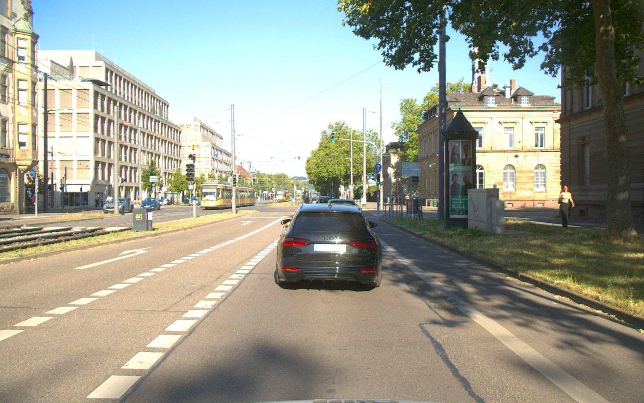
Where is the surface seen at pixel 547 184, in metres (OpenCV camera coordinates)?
(23.95, -1.44, 58.75)

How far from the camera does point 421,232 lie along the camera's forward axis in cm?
2236

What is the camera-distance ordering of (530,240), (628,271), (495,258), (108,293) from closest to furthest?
(108,293) → (628,271) → (495,258) → (530,240)

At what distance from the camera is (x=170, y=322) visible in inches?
261

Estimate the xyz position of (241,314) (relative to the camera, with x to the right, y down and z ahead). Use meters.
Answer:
(-1.13, 1.46, 7.15)

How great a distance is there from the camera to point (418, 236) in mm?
22350

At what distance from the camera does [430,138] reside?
68.1 m

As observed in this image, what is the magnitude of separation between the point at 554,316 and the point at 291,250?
13.2 feet

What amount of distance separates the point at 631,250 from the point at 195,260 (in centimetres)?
1038

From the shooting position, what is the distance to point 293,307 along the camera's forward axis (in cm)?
795

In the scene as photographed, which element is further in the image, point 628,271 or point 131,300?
point 628,271

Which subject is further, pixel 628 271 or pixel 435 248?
pixel 435 248

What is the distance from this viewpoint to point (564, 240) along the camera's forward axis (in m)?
15.4

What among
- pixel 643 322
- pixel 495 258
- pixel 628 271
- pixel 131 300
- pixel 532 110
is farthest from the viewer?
pixel 532 110

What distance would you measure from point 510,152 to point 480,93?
783 cm

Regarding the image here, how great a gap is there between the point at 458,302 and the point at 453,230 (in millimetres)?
12794

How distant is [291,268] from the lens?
8714 mm

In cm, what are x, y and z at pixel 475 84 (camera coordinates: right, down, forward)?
(1862, -1357, 6789)

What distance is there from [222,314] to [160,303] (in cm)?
123

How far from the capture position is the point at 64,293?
27.8 feet

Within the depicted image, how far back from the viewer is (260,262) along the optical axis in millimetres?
12967

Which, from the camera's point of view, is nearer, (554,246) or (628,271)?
(628,271)

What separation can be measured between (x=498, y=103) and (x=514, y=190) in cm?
916
